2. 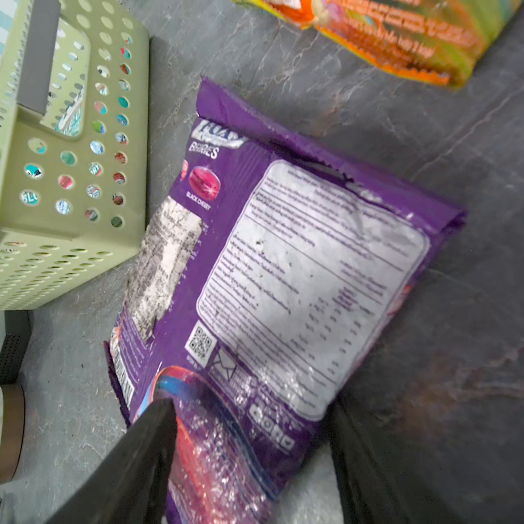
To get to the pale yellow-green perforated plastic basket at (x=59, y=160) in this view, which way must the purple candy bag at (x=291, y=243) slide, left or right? Left.
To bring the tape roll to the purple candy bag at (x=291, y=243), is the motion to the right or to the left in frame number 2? Right.
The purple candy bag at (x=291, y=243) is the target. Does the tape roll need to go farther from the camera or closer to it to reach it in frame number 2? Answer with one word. Closer.
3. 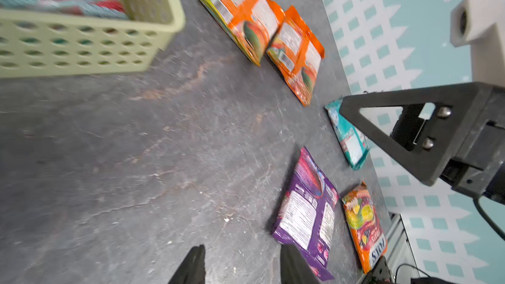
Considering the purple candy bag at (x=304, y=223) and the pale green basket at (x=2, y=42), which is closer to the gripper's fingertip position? The pale green basket.
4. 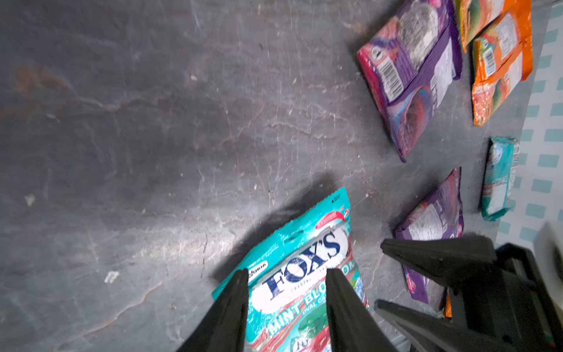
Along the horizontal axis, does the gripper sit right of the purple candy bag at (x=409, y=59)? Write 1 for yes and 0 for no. 0
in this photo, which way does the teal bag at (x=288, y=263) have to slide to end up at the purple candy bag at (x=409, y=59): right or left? Right.
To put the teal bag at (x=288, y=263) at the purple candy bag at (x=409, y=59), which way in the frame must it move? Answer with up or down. Up.
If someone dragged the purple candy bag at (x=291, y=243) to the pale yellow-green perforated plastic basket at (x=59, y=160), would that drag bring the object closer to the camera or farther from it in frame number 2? Farther.
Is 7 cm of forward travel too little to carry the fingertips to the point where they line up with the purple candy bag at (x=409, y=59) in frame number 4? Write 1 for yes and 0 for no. 1
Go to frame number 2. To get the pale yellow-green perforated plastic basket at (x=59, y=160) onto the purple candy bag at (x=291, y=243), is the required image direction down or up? Down.
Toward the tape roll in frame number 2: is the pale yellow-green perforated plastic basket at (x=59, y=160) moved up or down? Down.
